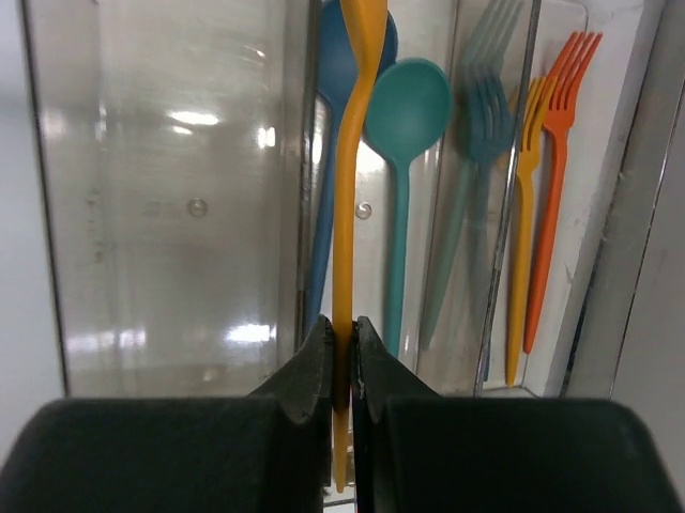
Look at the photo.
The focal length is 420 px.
nearer the camera? point (4, 279) or point (598, 148)
Answer in JSON.
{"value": "point (4, 279)"}
nearer the camera? point (115, 40) or point (477, 56)
Answer in JSON.
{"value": "point (115, 40)"}
nearer the camera? point (257, 257) or point (582, 471)
Answer in JSON.
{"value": "point (582, 471)"}
From the camera, how far is point (2, 276) (cm)? Roughly is fine. Answer in JSON.
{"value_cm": 17}
Measure how far point (4, 279) and point (582, 471) are from each other. (Unit: cm) Roughly is fine. Answer in JSON.
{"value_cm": 22}
dist point (477, 56) to point (2, 276) (cm)? Roughly is fine. Answer in JSON.
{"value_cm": 23}
